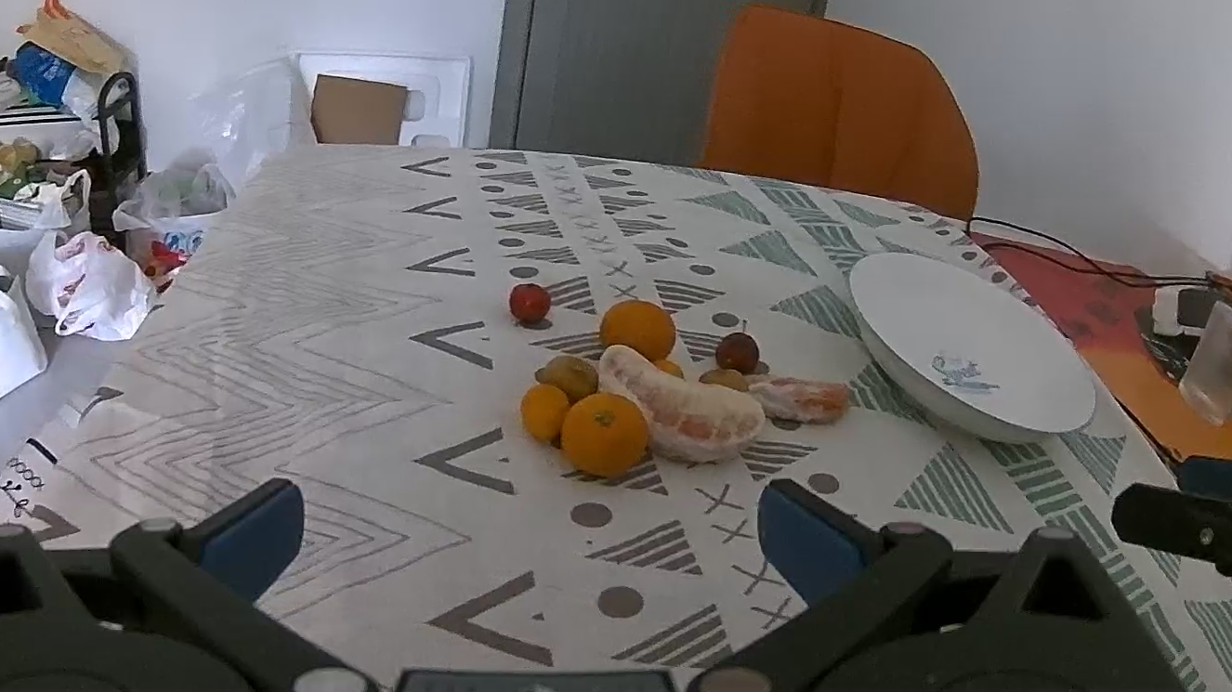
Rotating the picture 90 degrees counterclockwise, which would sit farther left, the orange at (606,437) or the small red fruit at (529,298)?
The small red fruit.
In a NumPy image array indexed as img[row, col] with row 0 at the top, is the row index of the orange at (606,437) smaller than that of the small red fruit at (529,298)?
No.
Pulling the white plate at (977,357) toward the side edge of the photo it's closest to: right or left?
Right.
